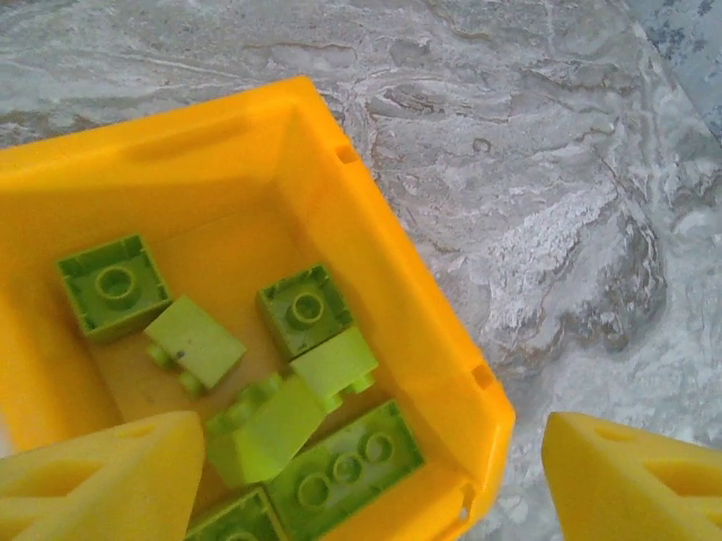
Give an estimate of the distance between the orange-yellow bin at (395, 293) and the surface at (135, 107).
A: 356 millimeters B: 165 millimeters C: 771 millimeters
Answer:
B
what depth is the orange-yellow bin at (395, 293) at
A: 27 millimeters B: 157 millimeters C: 49 millimeters D: 87 millimeters
Answer:
B
Is the separation between the surface at (340, 122) and the camera under 100 millimeters?
A: Yes B: No
Answer:
B
The surface at (109, 519) or the surface at (135, 107), which one's closer?
A: the surface at (109, 519) B: the surface at (135, 107)
Answer:
A
How far apart are the surface at (340, 122) and the surface at (690, 106) in real space, point to point?
A: 1481 millimeters B: 689 millimeters C: 149 millimeters D: 320 millimeters
Answer:
D
How far into the scene is the surface at (624, 63), counting from the camera?
A: 201 millimeters B: 361 millimeters
Answer:
B
which of the surface at (690, 106) and the surface at (291, 170) does the camera see from farther away
A: the surface at (690, 106) B: the surface at (291, 170)
Answer:
A
